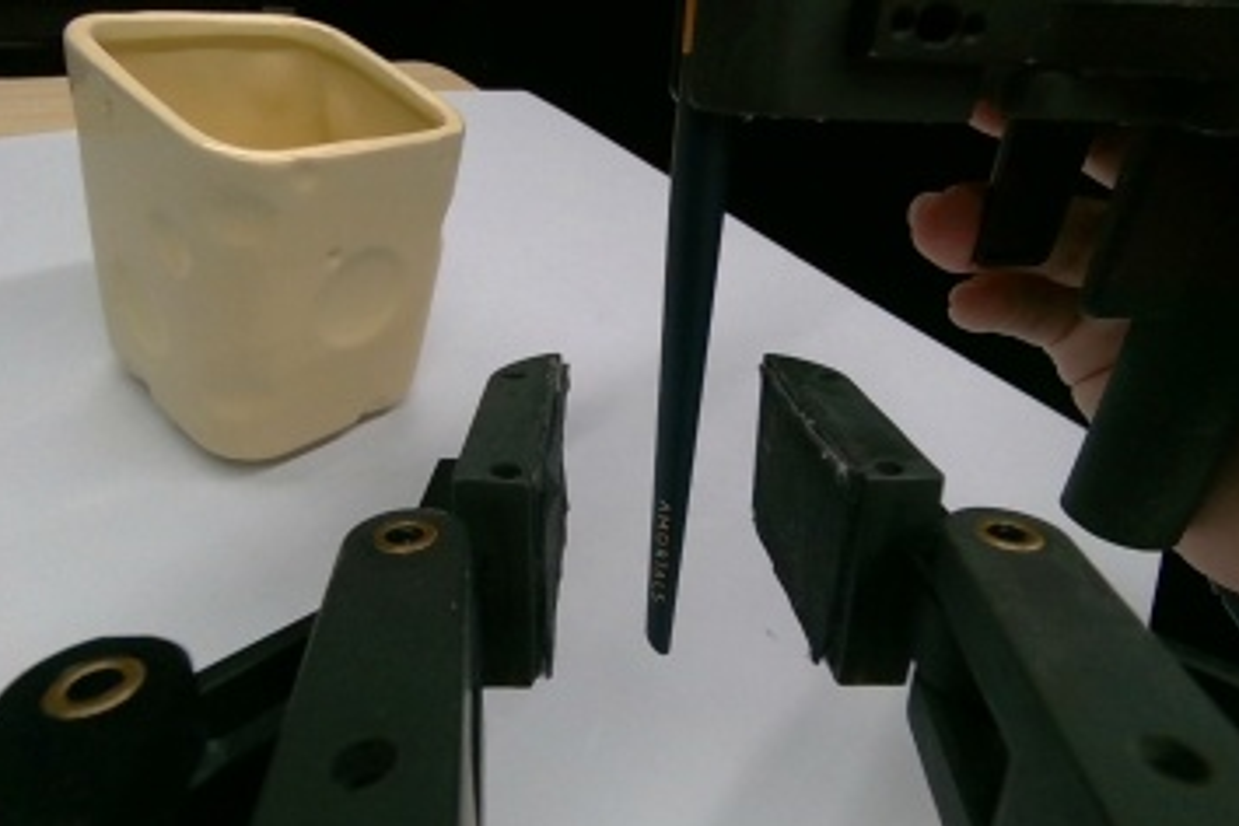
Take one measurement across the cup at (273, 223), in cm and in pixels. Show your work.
True span ≈ 10.3 cm
Opposite edges: (96, 248), (449, 200)
Span in pixels = sqrt((449 - 96)^2 + (248 - 200)^2) = 356 px
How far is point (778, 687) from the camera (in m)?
0.24
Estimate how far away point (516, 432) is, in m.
0.09
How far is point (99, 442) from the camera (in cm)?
23.3
